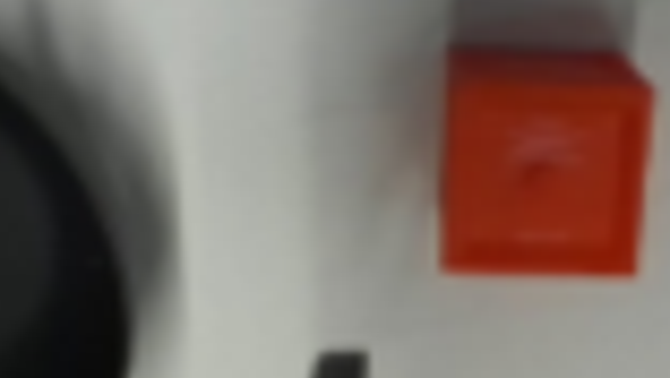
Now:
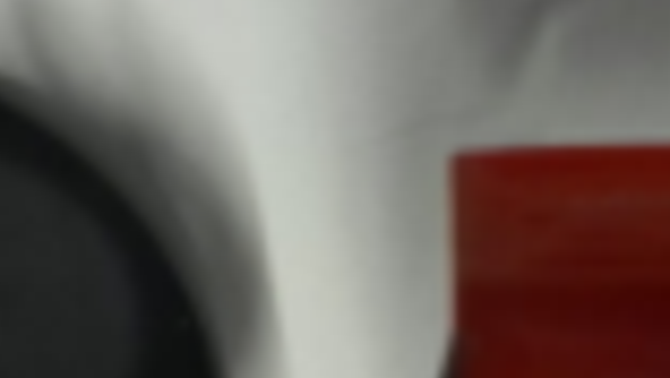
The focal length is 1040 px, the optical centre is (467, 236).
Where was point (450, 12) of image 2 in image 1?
[364, 24]
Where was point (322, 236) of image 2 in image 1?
[230, 201]
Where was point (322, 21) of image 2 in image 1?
[251, 17]
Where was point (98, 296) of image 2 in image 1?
[23, 231]
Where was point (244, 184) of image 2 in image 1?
[166, 149]
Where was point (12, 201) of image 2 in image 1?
out of view
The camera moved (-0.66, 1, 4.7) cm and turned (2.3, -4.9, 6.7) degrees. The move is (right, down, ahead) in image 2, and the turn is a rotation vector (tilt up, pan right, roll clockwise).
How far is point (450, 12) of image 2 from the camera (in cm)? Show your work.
Same point in image 1: (364, 24)
Lens distortion: small
Without the rotation = (364, 24) rotated by (-2.3, 4.9, -6.7) degrees = (432, 76)
Parallax in y = 76 - 12 = 64 px
Pixels from centre = 76 - 236 = -160 px
Depth = (focal length * move down - pixels from centre * move ahead) / parallax = (1040 * 1 - (-160) * 4.7) / 64 = (1040 - (-752)) / 64 = 1792 / 64 = 28.0 cm
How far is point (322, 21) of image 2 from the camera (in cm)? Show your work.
Same point in image 1: (251, 17)
Lens distortion: small
Without the rotation = (251, 17) rotated by (-2.3, 4.9, -6.7) degrees = (322, 84)
Parallax in y = 84 - 21 = 63 px
Pixels from centre = 84 - 236 = -152 px
Depth = (focal length * move down - pixels from centre * move ahead) / parallax = (1040 * 1 - (-152) * 4.7) / 63 = (1040 - (-714.4)) / 63 = 1754.4 / 63 = 27.8 cm
